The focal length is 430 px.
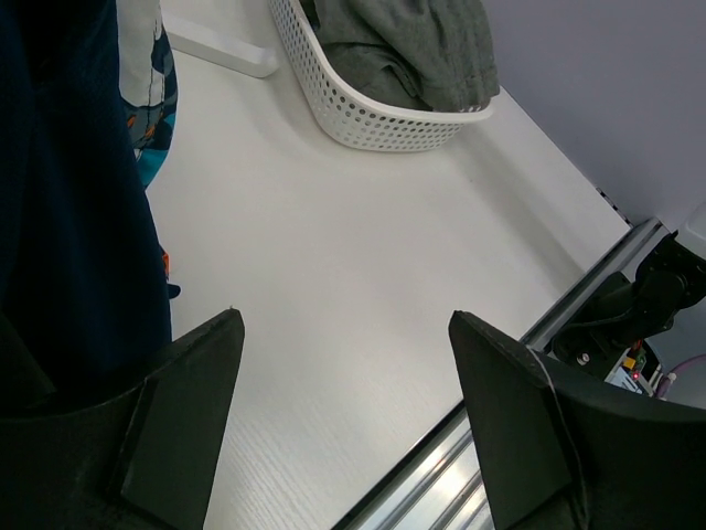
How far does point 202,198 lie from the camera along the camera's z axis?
0.395m

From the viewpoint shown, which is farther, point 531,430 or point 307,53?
point 307,53

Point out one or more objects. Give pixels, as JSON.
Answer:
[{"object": "dark garment", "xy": [66, 221]}]

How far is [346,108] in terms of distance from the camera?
0.435m

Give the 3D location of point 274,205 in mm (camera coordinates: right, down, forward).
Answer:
(-79, -62, 423)

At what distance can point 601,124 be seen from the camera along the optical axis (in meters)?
0.708

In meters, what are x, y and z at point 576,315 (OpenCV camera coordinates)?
(0.266, 0.055, 0.513)

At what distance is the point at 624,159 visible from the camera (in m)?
0.711

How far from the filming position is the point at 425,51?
1.429ft

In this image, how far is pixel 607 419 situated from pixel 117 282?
17.8 centimetres

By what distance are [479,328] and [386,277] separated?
1.020ft

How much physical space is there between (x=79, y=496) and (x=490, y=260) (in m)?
0.494

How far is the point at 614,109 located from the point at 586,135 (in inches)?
2.23

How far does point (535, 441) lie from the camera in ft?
0.283

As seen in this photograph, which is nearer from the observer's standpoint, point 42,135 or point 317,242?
point 42,135

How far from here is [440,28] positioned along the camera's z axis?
437mm

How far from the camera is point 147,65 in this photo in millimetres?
158

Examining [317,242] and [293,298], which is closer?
[293,298]
